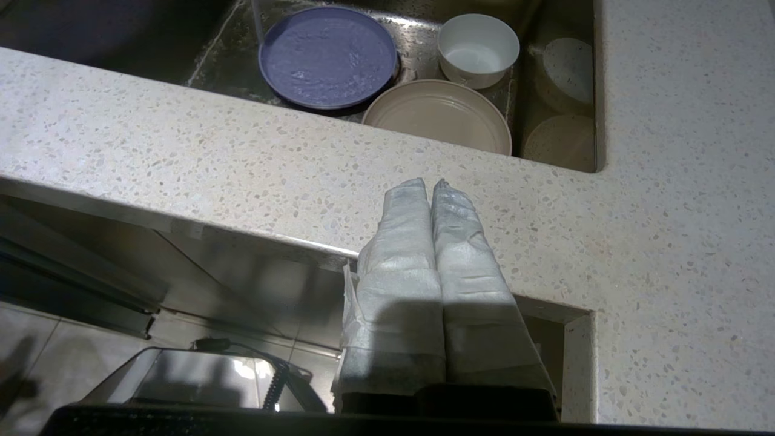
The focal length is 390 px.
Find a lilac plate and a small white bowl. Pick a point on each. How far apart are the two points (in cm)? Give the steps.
Lilac plate: pixel (327, 56), depth ≈ 57.2 cm
Small white bowl: pixel (478, 49), depth ≈ 60.0 cm
Difference across the image ≈ 23.0 cm
Depth difference = 60.0 − 57.2 = 2.8 cm
Distance = √(difference across the image² + depth difference²) = √(23.0² + 2.8²) = 23.2 cm
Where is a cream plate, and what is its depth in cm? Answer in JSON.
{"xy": [436, 114], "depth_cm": 54.5}
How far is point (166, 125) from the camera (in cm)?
26.7
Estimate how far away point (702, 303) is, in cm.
22.7
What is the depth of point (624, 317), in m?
0.221
